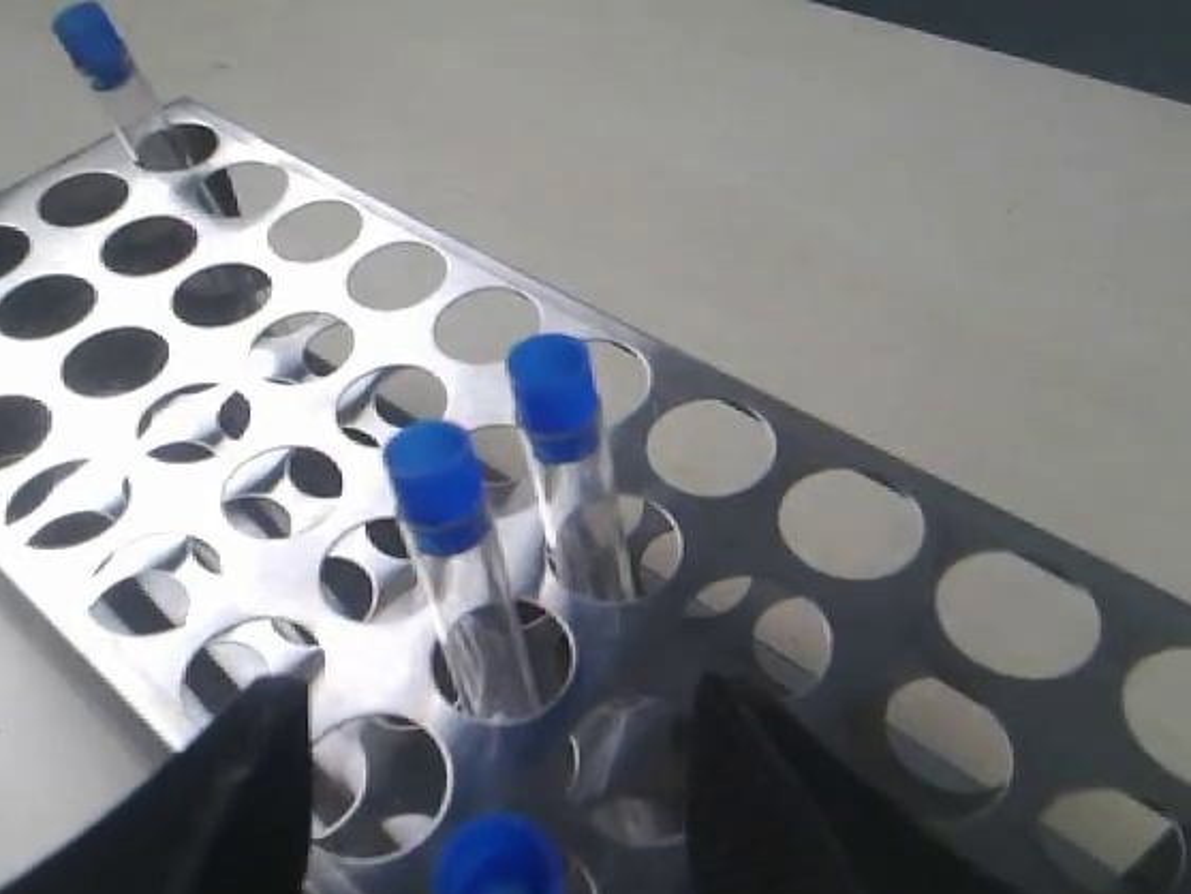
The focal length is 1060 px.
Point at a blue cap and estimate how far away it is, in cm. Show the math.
Pixel: (499, 875)
Edge pixels: (437, 889), (565, 889)
Size in the image = 565 - 437 = 128 px
True size ≈ 1.5 cm
Distance = focal length · true size / size in the image = 1060 · 1.5 / 128 = 12.4 cm
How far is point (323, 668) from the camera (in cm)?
16.3
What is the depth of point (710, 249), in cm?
35.7
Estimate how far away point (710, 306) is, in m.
0.338
